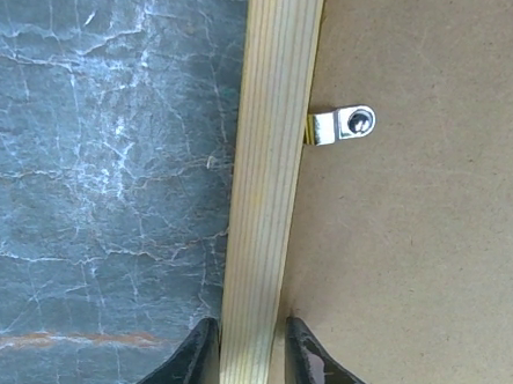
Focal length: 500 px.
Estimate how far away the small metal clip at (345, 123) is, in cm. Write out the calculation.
Actual size ~ 1.8 cm
Opposite edges: (306, 131), (374, 118)
Apparent size = sqrt((374 - 306)**2 + (131 - 118)**2) = 69 px
Depth = focal length * actual size / apparent size = 500 * 1.8 / 69 = 13.0 cm
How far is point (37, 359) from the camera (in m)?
0.17
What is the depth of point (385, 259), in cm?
14.8
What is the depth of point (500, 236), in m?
0.14
